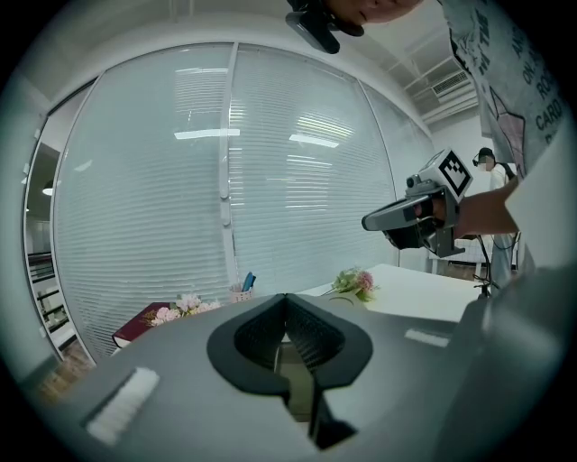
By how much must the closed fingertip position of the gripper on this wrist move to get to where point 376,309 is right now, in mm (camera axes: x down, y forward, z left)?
(216, 253, -285)

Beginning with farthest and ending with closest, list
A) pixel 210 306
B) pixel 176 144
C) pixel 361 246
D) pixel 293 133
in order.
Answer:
1. pixel 361 246
2. pixel 293 133
3. pixel 176 144
4. pixel 210 306

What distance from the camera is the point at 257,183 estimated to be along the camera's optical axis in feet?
1.696

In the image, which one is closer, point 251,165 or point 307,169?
point 251,165

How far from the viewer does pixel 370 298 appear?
42.0cm

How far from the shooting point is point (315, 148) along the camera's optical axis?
0.612m

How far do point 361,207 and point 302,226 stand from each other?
39.0 cm

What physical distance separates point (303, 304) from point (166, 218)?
1.805 feet

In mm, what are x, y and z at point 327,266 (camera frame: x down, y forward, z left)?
(184, 626, -193)

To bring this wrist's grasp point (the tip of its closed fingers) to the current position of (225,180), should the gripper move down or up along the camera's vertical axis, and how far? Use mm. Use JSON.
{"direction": "up", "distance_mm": 232}

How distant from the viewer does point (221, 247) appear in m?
0.461

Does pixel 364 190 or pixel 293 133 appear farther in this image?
pixel 364 190

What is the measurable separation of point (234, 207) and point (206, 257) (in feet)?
0.692

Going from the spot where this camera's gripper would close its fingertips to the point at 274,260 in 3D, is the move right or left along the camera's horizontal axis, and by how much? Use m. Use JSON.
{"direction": "left", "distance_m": 0.061}

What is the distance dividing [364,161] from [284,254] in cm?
74.9

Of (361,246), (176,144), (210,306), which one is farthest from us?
(361,246)

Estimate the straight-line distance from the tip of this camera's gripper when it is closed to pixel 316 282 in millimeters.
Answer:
549

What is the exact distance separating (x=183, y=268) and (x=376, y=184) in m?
1.108

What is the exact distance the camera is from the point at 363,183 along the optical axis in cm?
72.6

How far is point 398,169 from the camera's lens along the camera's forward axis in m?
0.894

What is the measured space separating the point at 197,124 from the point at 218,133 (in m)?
0.111

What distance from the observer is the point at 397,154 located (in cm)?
90.5

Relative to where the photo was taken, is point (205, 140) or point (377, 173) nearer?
point (205, 140)

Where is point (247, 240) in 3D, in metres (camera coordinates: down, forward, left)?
(0.046, 0.504, 0.153)

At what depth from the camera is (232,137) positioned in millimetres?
477

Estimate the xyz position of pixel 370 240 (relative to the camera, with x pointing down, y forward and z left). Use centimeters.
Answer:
(7.1, 73.6, -49.1)

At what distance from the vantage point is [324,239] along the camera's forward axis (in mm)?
621
